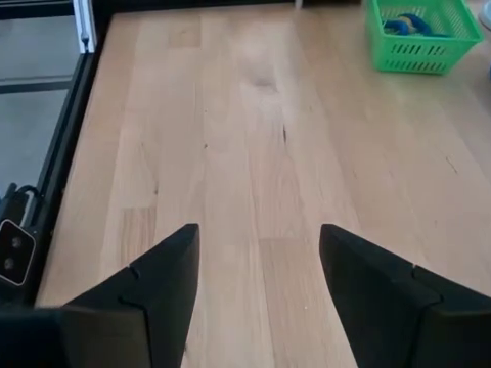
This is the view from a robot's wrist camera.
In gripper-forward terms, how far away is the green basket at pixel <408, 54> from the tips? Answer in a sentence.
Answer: The green basket at pixel <408, 54> lies ahead of the gripper tips, along the gripper axis, by 13.1 inches.
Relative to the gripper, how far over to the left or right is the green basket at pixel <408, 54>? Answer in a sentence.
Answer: I need to move sideways to line up with the green basket at pixel <408, 54>, and the move is 7.9 inches right.
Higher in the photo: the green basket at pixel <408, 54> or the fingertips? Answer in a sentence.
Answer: In the photo, the green basket at pixel <408, 54> appears higher than the fingertips.
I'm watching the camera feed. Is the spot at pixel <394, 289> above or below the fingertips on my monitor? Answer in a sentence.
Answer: The spot at pixel <394, 289> appears below the fingertips in the image.
